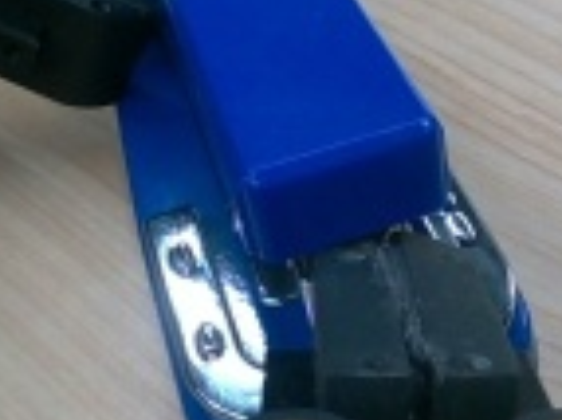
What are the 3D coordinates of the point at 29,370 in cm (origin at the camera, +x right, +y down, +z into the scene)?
(-4.4, 2.9, 15.1)

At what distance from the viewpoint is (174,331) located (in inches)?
5.15

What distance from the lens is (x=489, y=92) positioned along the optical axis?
0.591ft

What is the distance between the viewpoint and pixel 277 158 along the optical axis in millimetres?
85

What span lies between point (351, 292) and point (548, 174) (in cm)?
8.7

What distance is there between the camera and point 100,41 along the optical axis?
6.44 inches

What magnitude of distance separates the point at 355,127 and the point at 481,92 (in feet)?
0.34

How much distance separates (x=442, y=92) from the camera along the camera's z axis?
0.18m

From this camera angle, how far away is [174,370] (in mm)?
134

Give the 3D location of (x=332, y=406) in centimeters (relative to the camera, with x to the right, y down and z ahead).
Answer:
(0.5, 1.8, 7.7)

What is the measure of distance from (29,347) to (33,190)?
0.127 feet

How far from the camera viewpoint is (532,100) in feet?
0.58

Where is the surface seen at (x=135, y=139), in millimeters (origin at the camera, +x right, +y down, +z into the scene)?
(-28, -13, 167)

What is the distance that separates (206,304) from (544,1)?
0.387ft

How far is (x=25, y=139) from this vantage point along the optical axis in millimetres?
191

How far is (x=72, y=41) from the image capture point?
16.3cm

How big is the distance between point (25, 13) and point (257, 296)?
2.92 inches
